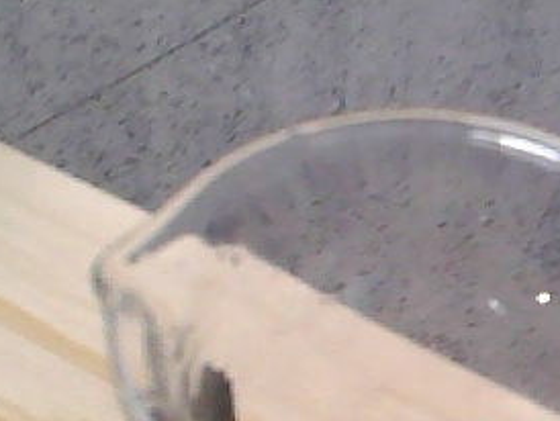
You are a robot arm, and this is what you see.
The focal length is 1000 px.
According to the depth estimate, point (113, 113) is 35 cm from the camera.
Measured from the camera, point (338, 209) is 10 cm away.
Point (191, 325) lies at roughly 10 cm from the camera.
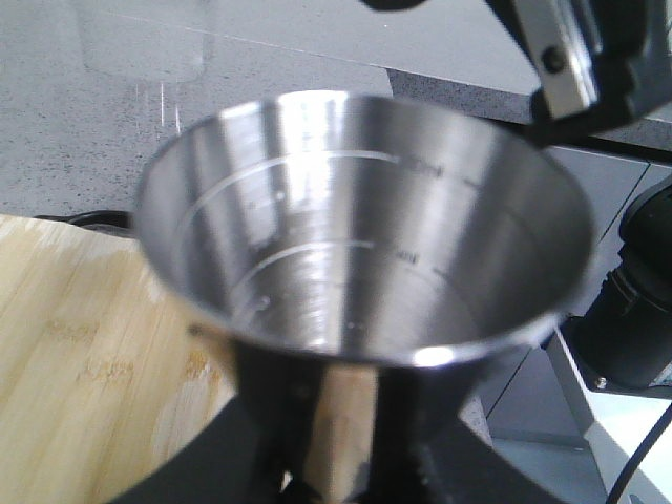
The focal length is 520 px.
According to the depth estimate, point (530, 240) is 9 cm from the camera.
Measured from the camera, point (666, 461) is 40 cm away.
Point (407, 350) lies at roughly 12 cm from the camera.
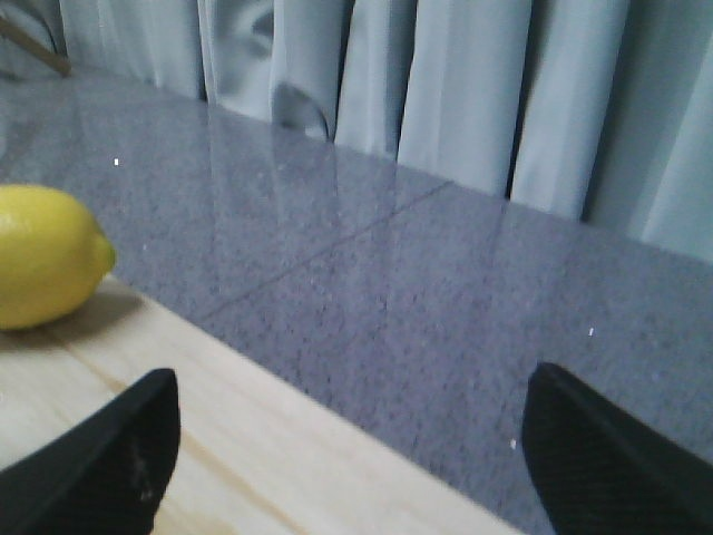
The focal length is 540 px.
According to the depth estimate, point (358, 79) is 56 cm from the camera.
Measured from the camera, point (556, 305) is 35 cm away.
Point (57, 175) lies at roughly 48 cm from the camera.
